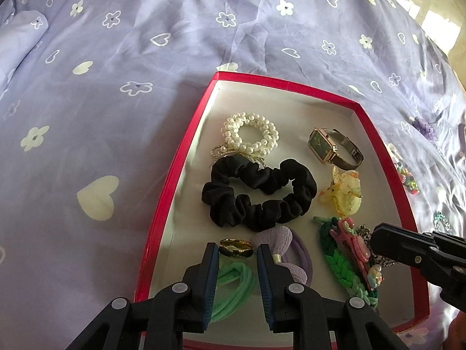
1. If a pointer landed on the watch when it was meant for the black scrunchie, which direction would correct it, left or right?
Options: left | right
left
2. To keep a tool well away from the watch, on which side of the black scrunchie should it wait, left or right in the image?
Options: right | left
left
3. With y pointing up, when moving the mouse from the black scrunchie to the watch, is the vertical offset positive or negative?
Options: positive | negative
positive
